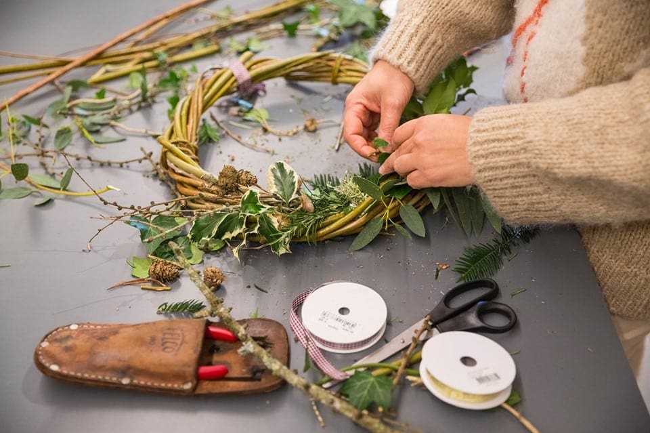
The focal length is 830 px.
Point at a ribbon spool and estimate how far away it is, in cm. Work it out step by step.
Position in the image: (467, 370)
Endpoints: (422, 355), (511, 385)
Span in pixels = √((511 - 422)² + (385 - 355)²) = 94 px
Physical span ≈ 7.6 cm
Distance = focal length × physical span / span in pixels = 830 × 7.6 / 94 = 67.1 cm
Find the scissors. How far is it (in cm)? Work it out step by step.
Position in the image: (451, 319)
Endpoints: (322, 385), (498, 292)
Span in pixels = √((498 - 322)² + (385 - 292)²) = 199 px
Physical span ≈ 17.1 cm
Distance = focal length × physical span / span in pixels = 830 × 17.1 / 199 = 71.3 cm
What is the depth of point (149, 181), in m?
0.90
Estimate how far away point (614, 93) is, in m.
0.68
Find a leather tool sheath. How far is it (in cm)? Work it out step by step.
Position in the image: (160, 357)
Endpoints: (34, 353), (288, 359)
Span in pixels = √((288 - 34)² + (359 - 353)²) = 254 px
Physical span ≈ 20.8 cm
Distance = focal length × physical span / span in pixels = 830 × 20.8 / 254 = 68.0 cm
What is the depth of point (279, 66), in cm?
97.6
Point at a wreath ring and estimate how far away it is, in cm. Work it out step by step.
Position in the image: (212, 186)
Endpoints: (174, 120), (426, 196)
Span in pixels = √((426 - 174)² + (196 - 120)²) = 263 px
Physical span ≈ 28.1 cm
Distance = focal length × physical span / span in pixels = 830 × 28.1 / 263 = 88.7 cm
